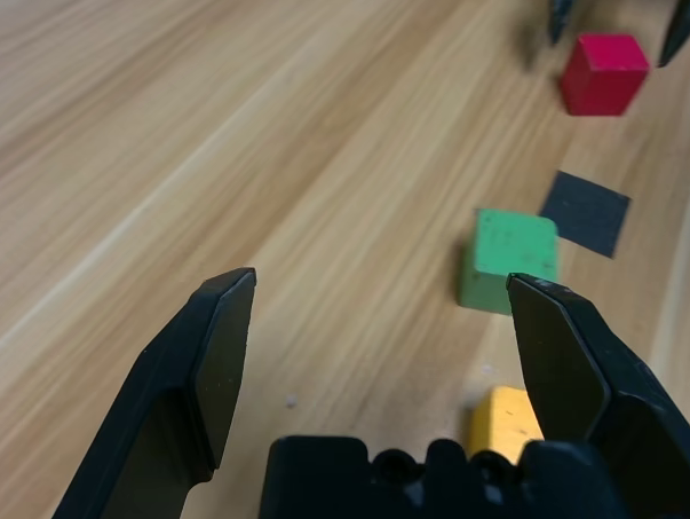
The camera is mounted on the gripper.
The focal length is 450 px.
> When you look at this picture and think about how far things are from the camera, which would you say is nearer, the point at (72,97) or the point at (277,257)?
the point at (277,257)
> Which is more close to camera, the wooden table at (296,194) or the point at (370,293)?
the point at (370,293)
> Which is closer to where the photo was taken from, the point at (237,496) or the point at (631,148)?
the point at (237,496)
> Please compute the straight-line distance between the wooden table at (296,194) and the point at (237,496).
roughly 0.18 metres
